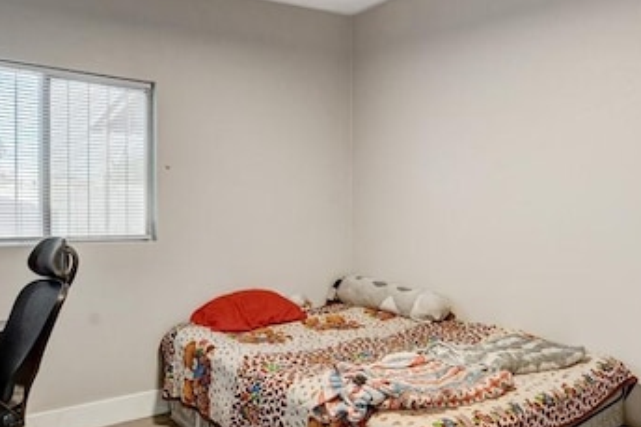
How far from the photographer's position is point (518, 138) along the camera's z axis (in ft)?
11.3

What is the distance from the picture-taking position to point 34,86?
130 inches

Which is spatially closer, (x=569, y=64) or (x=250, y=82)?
(x=569, y=64)

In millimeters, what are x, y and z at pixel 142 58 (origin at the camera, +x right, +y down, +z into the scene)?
(-1140, -986, 3623)

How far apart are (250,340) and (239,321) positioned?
0.28 meters

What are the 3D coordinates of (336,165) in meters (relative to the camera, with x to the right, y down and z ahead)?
(0.12, -0.38, 4.57)

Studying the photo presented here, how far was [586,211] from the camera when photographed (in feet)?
10.2

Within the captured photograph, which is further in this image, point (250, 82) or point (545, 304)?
point (250, 82)

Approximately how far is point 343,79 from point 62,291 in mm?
3091

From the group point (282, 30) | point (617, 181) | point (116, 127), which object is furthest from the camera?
point (282, 30)

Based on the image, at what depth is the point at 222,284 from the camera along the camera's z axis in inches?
156

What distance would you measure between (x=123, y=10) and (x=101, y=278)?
5.51ft

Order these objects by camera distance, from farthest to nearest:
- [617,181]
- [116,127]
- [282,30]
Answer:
1. [282,30]
2. [116,127]
3. [617,181]

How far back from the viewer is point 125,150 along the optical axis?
12.0 ft

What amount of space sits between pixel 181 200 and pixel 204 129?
1.67 ft

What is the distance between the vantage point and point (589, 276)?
3094mm

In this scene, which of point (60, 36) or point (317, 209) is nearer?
point (60, 36)

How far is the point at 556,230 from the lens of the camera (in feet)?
10.6

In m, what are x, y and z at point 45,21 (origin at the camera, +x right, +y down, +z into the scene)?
(-1.61, -1.12, 3.29)

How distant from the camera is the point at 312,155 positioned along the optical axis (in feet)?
14.5

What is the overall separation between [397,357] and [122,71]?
94.4 inches

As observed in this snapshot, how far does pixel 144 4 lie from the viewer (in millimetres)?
3635

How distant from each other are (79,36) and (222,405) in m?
2.31
